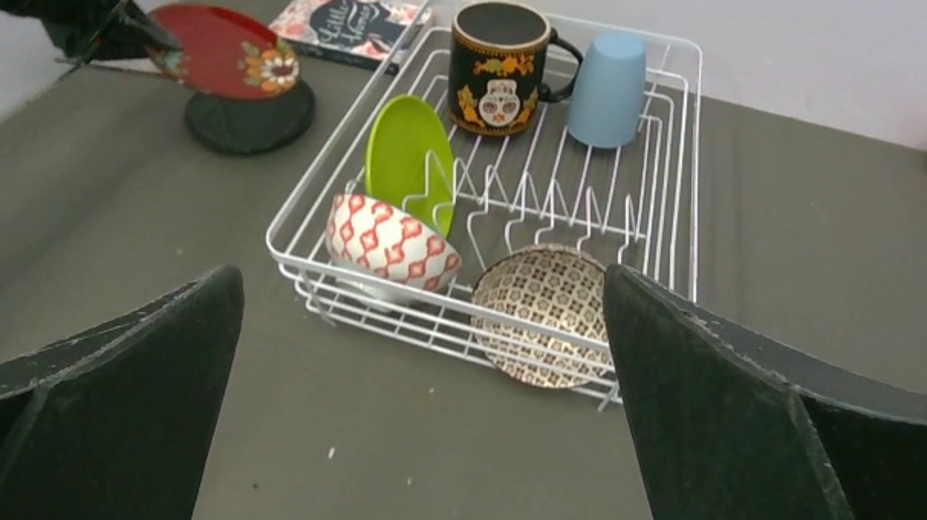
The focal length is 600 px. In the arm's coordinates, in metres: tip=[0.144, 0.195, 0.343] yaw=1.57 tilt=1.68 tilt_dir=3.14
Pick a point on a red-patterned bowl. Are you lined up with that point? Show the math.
Red-patterned bowl: pixel (370, 236)
Going straight down, the gripper lands: below the image
Error right in the image ~ -0.039 m
Error up in the image ~ 0.200 m
Image right, in the arm's axes = (cos(yaw), sin(yaw)) = (cos(1.57), sin(1.57)) = (0.001, 1.000)
Image up, in the arm's axes = (-sin(yaw), cos(yaw)) = (-1.000, 0.001)
Move = error right * image right + error up * image up = -0.039 * (0.001, 1.000) + 0.200 * (-1.000, 0.001) = (-0.200, -0.039) m
Goal = tip + move = (0.144, 0.195) + (-0.200, -0.039) = (-0.056, 0.156) m
Distance to move = sqrt((-0.200)**2 + (-0.039)**2) = 0.204 m
Lined up (within 0.02 m)? 0.204 >= 0.02, so no
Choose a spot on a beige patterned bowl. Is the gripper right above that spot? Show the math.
Beige patterned bowl: pixel (548, 285)
Going straight down, the gripper lands: below the image
Error right in the image ~ 0.089 m
Error up in the image ~ 0.170 m
Image right, in the arm's axes = (cos(yaw), sin(yaw)) = (cos(1.57), sin(1.57)) = (0.001, 1.000)
Image up, in the arm's axes = (-sin(yaw), cos(yaw)) = (-1.000, 0.001)
Move = error right * image right + error up * image up = 0.089 * (0.001, 1.000) + 0.170 * (-1.000, 0.001) = (-0.170, 0.089) m
Goal = tip + move = (0.144, 0.195) + (-0.170, 0.089) = (-0.026, 0.284) m
Distance to move = sqrt((-0.170)**2 + 0.089**2) = 0.192 m
Lined up (within 0.02 m)? 0.192 >= 0.02, so no
